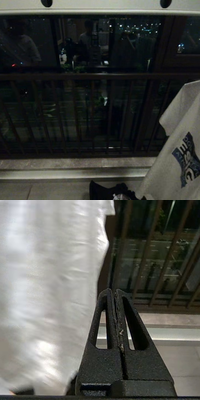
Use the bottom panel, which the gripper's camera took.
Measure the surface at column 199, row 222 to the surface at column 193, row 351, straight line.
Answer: 35.5 in
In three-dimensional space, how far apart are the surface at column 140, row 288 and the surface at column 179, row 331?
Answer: 17.2 in
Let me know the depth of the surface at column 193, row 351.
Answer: 51.3 in
